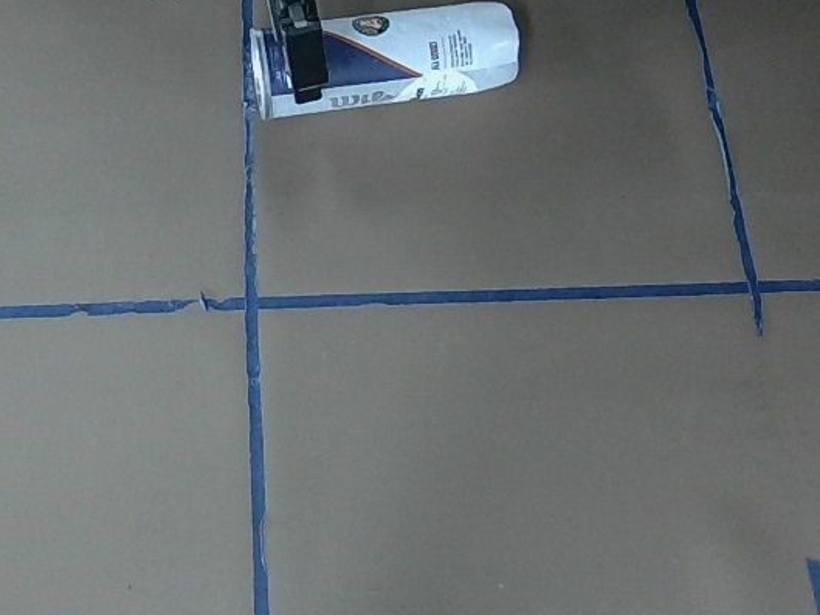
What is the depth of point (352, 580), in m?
0.754
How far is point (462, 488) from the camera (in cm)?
78.2
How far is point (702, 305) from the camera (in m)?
0.847
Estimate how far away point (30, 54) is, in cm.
91.7
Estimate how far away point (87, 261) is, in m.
0.842
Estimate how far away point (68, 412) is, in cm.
79.3
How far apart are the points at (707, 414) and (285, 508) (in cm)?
32.7
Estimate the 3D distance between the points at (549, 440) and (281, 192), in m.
0.285
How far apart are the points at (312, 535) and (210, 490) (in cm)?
8.1
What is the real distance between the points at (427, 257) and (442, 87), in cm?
14.0
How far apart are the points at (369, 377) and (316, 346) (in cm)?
4.6
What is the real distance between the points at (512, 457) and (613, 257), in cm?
18.3
